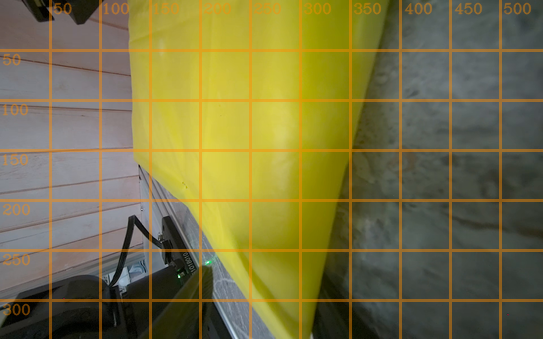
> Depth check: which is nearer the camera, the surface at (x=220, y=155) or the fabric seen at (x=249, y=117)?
the fabric seen at (x=249, y=117)
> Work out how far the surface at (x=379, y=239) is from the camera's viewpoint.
about 2.7 inches
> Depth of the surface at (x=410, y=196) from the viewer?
about 2.4 inches
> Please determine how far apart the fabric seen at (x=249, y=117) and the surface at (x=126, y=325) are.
about 8.1 inches
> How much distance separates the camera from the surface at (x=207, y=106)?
about 3.8 inches
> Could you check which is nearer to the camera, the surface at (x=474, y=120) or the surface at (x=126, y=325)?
the surface at (x=474, y=120)
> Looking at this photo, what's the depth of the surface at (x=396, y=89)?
about 2.4 inches
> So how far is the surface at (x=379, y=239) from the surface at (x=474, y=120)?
about 1.7 inches
